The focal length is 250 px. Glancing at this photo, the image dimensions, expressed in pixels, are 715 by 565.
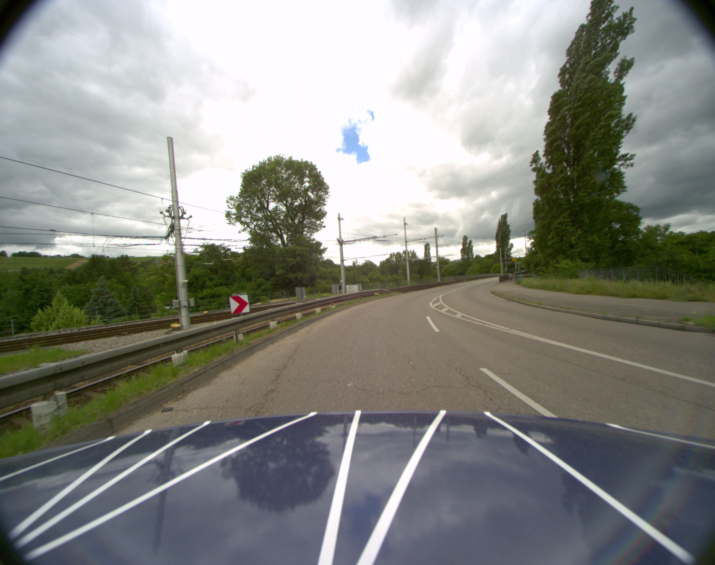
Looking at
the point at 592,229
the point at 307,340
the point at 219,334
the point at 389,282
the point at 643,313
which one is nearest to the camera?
the point at 219,334

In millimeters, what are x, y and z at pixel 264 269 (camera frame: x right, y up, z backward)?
(-16986, 2858, -45282)

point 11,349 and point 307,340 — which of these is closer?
point 307,340

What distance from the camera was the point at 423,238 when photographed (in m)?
44.4

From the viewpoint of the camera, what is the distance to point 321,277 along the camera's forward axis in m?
43.0

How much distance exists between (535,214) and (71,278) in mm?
114282

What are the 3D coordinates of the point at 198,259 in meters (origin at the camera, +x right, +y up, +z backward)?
(-30.26, 4.89, -47.44)

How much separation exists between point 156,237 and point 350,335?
17.0 metres

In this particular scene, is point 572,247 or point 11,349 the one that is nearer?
point 11,349

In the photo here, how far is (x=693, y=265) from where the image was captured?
19.4m

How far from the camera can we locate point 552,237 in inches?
988

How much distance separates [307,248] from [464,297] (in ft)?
90.7

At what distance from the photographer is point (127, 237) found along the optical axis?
1607 cm

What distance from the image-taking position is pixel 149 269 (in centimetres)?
4379

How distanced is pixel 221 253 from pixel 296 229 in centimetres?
1312

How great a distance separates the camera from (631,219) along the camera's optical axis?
82.3ft

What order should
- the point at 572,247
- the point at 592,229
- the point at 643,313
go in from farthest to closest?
1. the point at 572,247
2. the point at 592,229
3. the point at 643,313

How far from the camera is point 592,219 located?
24.5 m

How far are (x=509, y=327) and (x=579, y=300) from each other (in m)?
8.44

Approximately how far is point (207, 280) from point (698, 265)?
5713cm

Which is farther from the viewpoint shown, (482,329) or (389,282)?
(389,282)

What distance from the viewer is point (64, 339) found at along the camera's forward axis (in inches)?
618

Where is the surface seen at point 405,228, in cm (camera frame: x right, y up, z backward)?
(877, 1052, -4686)
